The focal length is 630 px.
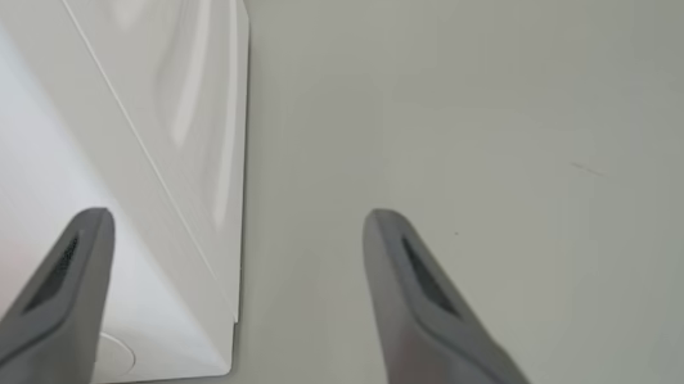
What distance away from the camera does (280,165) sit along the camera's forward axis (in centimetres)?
58.5

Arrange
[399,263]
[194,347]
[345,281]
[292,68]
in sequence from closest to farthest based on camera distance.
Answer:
[399,263] → [194,347] → [345,281] → [292,68]

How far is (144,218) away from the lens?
31.0 cm

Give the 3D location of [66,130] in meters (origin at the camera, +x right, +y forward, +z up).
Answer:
(-0.111, 0.241, 0.025)

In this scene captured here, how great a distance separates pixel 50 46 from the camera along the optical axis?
0.233m

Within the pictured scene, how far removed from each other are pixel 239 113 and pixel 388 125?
13.7 centimetres

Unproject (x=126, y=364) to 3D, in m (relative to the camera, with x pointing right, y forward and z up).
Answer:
(-0.143, 0.409, -0.116)

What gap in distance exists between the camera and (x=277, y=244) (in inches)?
20.87

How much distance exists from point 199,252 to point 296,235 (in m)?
0.145

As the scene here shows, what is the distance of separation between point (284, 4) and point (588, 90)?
345mm

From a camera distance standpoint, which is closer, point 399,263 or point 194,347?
point 399,263

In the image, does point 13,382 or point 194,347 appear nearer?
point 13,382

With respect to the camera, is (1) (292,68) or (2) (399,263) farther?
(1) (292,68)

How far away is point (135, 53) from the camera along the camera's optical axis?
1.071ft

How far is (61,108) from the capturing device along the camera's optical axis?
0.236 meters

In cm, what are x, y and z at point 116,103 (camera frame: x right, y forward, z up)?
(-10.8, 29.2, 4.3)

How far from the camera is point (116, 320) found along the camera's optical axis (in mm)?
362

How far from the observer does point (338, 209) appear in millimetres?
544

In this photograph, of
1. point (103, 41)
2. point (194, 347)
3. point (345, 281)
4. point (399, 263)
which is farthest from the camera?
point (345, 281)

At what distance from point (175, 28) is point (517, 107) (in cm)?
31.8

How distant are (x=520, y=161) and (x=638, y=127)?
0.095 m

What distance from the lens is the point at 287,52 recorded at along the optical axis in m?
0.688

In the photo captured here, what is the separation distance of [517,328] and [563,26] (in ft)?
1.069
